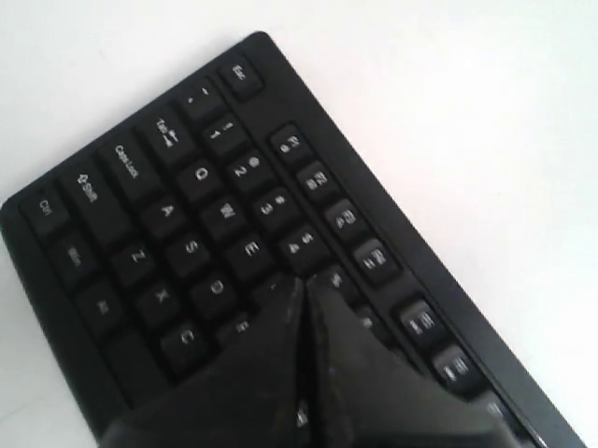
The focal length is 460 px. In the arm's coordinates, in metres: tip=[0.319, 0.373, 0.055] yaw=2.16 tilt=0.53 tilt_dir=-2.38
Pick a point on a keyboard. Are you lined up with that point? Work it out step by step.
Keyboard: at (152, 245)
Spot straight below the gripper: (315, 314)
Offset right in the picture: about -0.062 m
Offset up in the picture: about 0.027 m
Picture right, in the arm's axes = (cos(yaw), sin(yaw)) = (cos(2.16), sin(2.16)) = (-0.556, 0.831)
Picture up, in the arm's axes = (-sin(yaw), cos(yaw)) = (-0.831, -0.556)
Move = offset right * picture right + offset up * picture up = -0.062 * (-0.556, 0.831) + 0.027 * (-0.831, -0.556) = (0.012, -0.067) m
Target = tip + move = (0.319, 0.373) + (0.012, -0.067) = (0.331, 0.306) m
Distance to move = sqrt(0.012^2 + (-0.067)^2) = 0.068 m
Lined up (within 0.02 m)? 0.068 >= 0.02, so no
